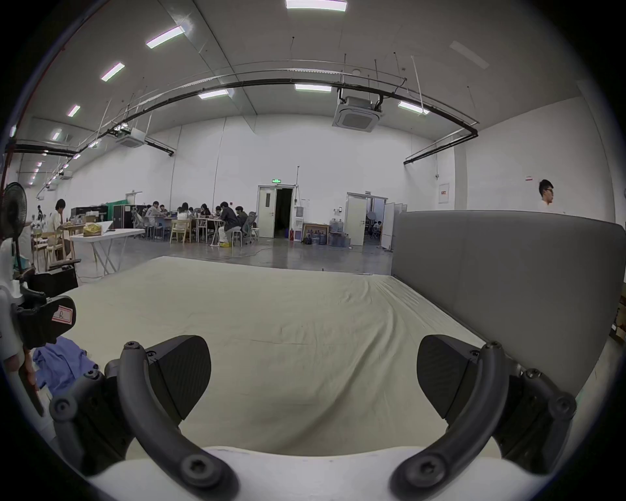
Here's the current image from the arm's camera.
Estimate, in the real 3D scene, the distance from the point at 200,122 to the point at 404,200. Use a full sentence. The segment joining the point at 200,122 and the point at 404,200 has a length of 10.02 metres.
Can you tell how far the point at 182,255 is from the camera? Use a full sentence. The point at 182,255 is at a depth of 3.42 metres.
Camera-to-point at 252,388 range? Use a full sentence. The depth of the point at 252,388 is 0.33 metres.
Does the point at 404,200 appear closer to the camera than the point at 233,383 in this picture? no
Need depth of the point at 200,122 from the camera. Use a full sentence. Judging by eye, the point at 200,122 is 6.19 metres from the camera.
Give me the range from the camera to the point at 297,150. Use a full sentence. Relative to the camera, the point at 297,150 sits at a depth of 6.81 metres.
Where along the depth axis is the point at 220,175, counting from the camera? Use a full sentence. In this image, the depth of the point at 220,175 is roughly 6.78 metres.
